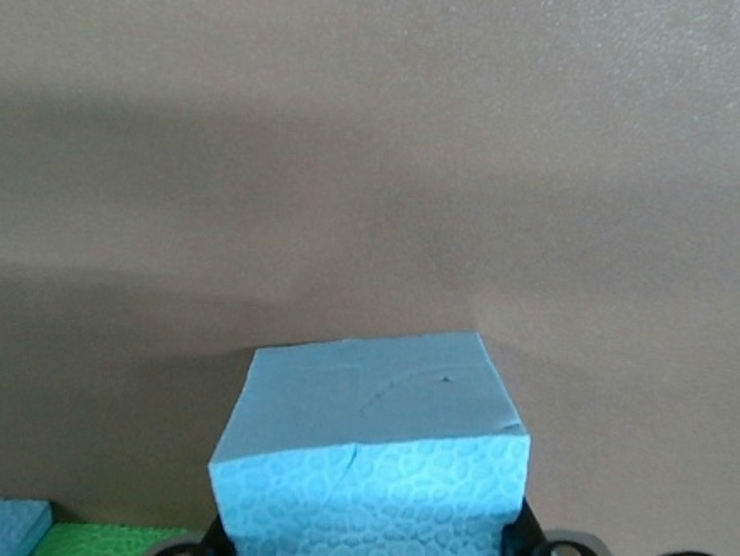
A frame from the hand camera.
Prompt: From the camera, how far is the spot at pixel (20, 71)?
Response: ~158 mm

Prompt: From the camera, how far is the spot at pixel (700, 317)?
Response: ~173 mm

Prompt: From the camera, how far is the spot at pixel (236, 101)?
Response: ~159 mm

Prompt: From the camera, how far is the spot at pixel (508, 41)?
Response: ~153 mm

